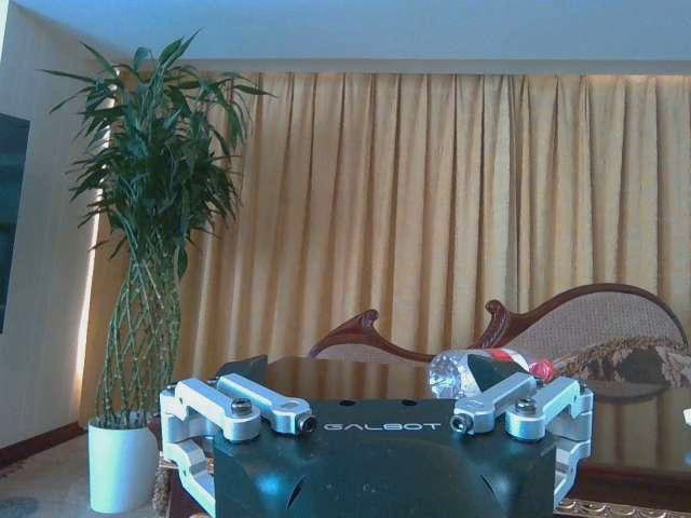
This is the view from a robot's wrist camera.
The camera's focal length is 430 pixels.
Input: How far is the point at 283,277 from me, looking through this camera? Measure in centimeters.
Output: 254.6
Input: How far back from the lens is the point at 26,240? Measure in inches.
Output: 85.1
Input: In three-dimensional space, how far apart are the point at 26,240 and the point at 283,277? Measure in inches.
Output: 52.7
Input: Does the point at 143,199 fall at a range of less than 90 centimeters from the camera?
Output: No.
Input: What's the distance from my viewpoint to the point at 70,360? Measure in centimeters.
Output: 249.2
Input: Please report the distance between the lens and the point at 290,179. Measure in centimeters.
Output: 259.1
